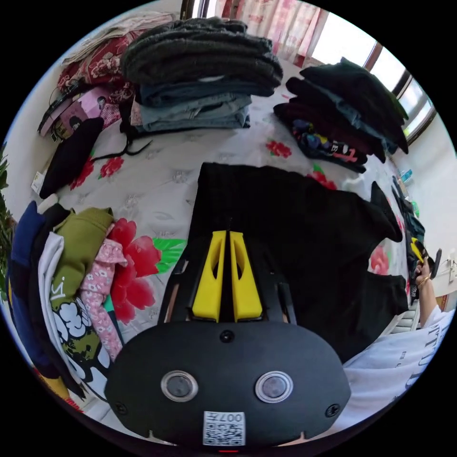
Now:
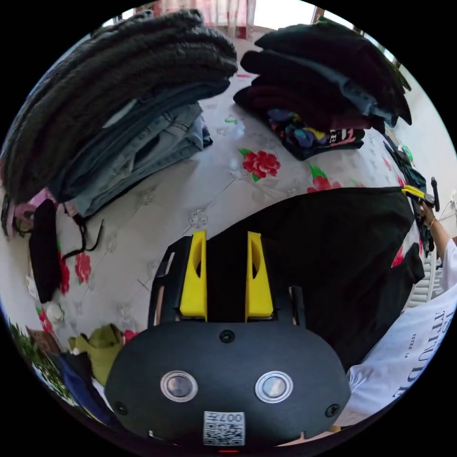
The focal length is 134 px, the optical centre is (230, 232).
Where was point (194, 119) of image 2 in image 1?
[245, 105]
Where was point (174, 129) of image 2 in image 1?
[232, 104]
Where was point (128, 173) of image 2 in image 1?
[192, 116]
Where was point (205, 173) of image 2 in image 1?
[239, 140]
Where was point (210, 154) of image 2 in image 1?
[245, 132]
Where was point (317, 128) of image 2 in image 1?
[322, 135]
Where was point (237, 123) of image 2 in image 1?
[270, 123]
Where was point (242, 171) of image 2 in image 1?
[264, 147]
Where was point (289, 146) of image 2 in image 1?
[301, 146]
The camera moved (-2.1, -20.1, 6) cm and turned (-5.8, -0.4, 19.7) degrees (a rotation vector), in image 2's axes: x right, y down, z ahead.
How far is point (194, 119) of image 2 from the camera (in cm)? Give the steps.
Same point in image 1: (245, 105)
Lens distortion: too large to triangulate
Depth ≈ 21.5 cm
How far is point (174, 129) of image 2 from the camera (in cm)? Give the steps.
Same point in image 1: (232, 104)
Lens distortion: too large to triangulate
Depth ≈ 20.2 cm
